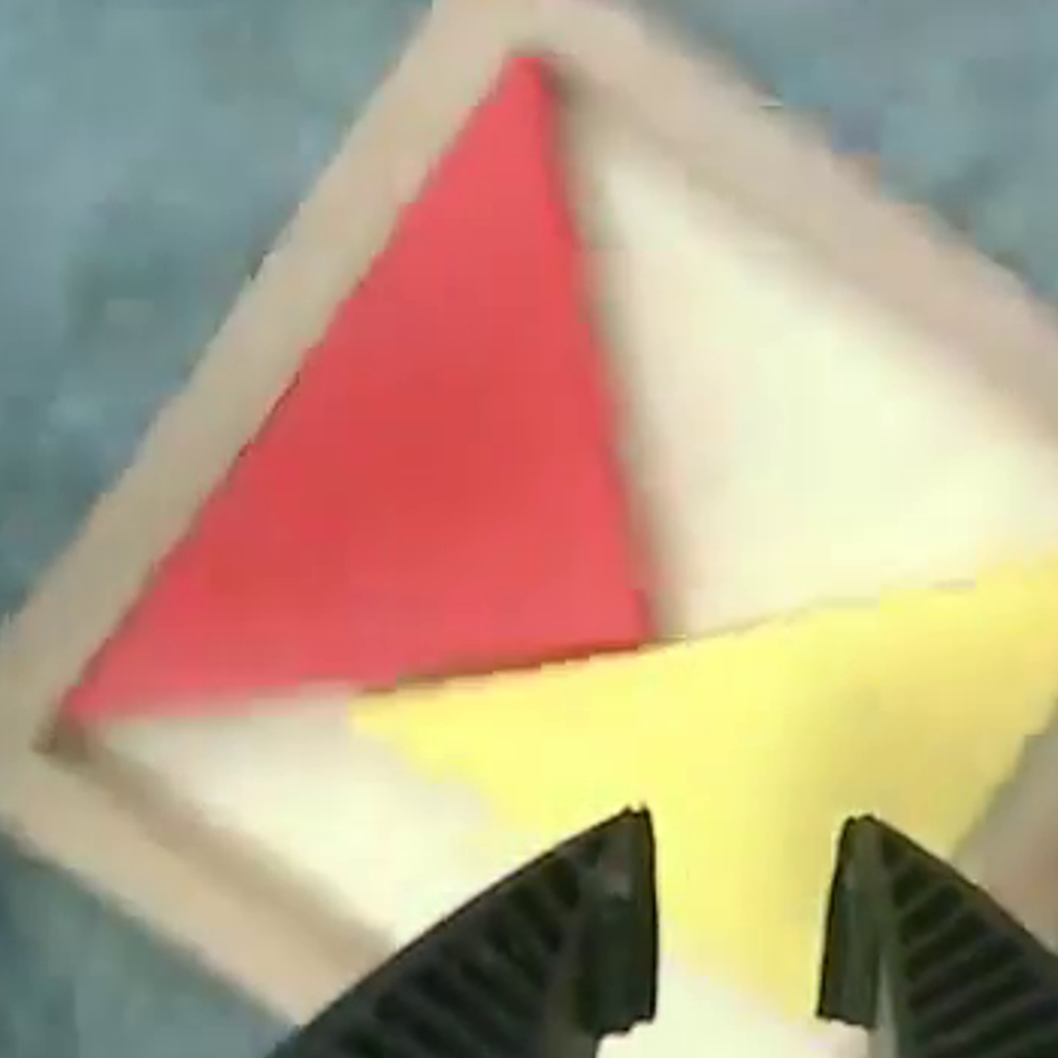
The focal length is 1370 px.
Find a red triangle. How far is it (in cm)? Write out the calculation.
Pixel: (418, 491)
Endpoints: (295, 380), (651, 626)
Size in pixels = sqrt((651 - 295)^2 + (626 - 380)^2) = 433 px
True size ≈ 5.0 cm
Distance from the camera = focal length * true size / size in pixels = 1370 * 5.0 / 433 = 15.8 cm
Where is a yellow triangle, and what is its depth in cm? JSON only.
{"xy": [766, 733], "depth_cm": 16.7}
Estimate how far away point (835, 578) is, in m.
0.17
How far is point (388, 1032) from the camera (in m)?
0.09
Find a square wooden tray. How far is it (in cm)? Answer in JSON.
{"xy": [225, 364], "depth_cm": 16.0}
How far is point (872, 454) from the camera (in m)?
0.16
